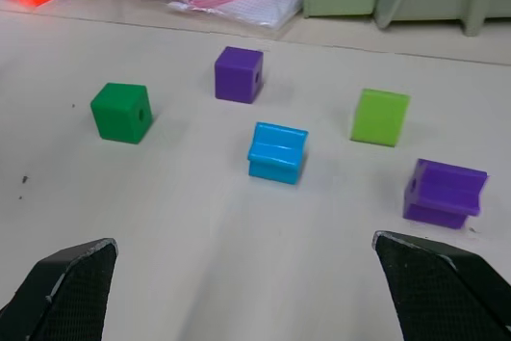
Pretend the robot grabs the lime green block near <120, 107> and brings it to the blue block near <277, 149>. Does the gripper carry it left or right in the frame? Right
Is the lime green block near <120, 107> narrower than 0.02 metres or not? Nope
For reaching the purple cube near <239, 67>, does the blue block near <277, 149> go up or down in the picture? Up
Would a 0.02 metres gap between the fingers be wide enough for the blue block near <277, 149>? Nope
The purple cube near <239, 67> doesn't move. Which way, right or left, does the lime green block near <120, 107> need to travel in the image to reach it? Right
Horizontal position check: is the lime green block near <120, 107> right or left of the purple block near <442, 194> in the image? Left
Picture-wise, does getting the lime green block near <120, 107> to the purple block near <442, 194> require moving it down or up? Down
